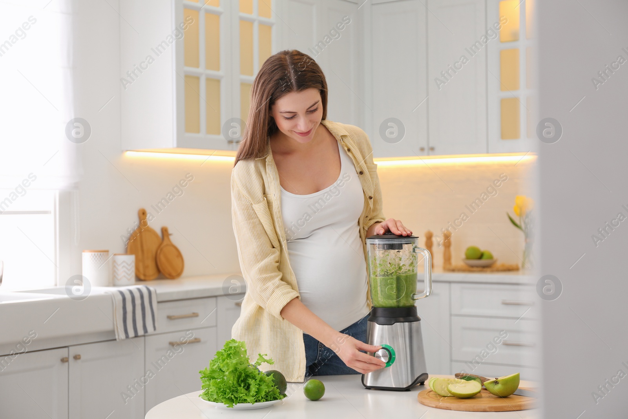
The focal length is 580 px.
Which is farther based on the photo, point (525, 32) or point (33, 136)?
point (33, 136)

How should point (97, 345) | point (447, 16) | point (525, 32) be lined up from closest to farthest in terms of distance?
point (525, 32), point (97, 345), point (447, 16)

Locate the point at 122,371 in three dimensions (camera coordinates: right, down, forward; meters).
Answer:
(-0.81, 0.68, 2.44)

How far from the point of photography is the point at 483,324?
3.07 metres

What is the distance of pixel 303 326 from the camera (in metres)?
1.26

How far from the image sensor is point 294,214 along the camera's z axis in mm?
1384

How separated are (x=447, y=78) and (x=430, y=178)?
2.21 feet

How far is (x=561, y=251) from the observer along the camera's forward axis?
0.68 ft

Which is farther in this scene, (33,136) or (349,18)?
(349,18)

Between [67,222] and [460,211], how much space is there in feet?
7.62

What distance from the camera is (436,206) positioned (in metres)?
3.80

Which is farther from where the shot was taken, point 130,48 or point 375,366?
point 130,48

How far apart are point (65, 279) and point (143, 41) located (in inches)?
50.1

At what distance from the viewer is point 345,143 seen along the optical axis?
1498 mm

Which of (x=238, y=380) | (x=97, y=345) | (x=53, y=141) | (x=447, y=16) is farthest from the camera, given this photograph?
(x=447, y=16)

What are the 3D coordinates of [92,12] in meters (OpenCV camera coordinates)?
(-1.14, -1.01, 2.98)

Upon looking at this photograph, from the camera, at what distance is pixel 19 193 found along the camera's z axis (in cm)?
266

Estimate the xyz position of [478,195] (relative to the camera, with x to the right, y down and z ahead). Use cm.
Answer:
(104, -9, 367)

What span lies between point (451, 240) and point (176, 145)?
184 centimetres

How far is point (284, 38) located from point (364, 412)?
2.71 m

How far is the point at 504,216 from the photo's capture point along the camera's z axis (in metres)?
3.57

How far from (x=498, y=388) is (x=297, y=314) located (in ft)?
1.42

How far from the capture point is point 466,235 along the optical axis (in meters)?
3.68
